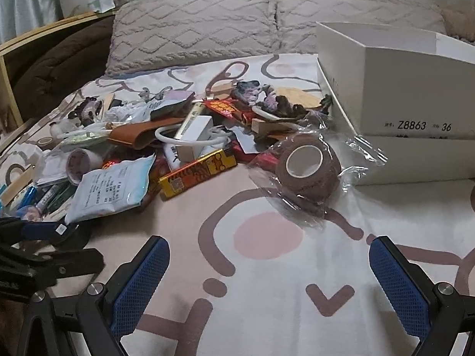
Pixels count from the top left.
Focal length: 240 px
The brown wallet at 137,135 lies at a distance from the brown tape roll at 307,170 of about 17.5 centimeters.
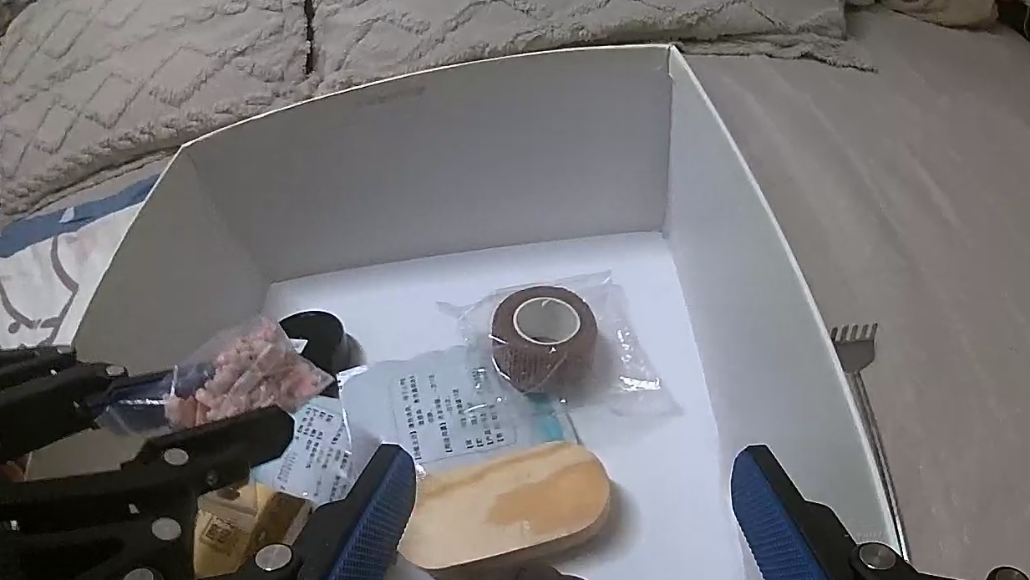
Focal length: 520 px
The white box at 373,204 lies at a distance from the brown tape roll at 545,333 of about 12.4 centimeters.
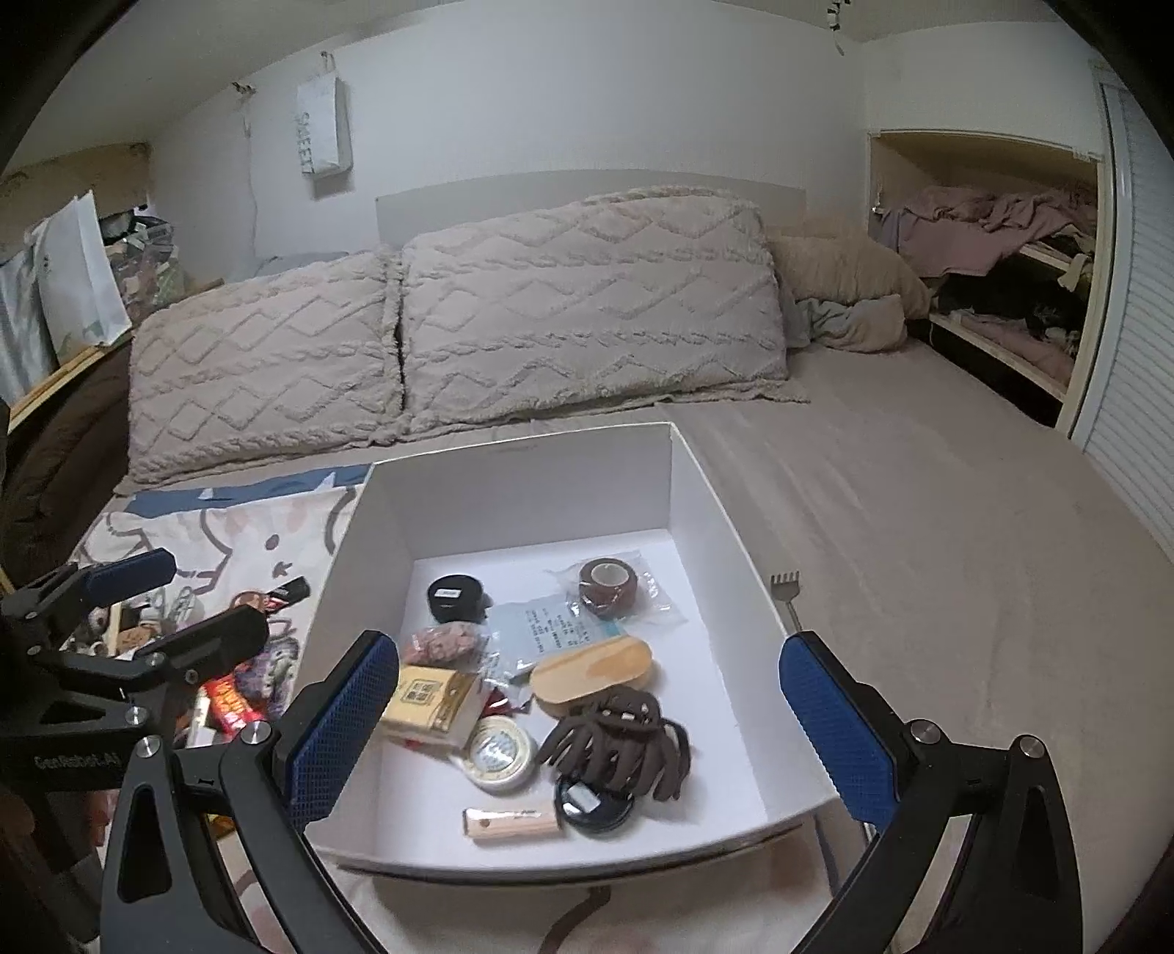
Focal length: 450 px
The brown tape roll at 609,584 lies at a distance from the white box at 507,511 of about 12.0 centimeters.
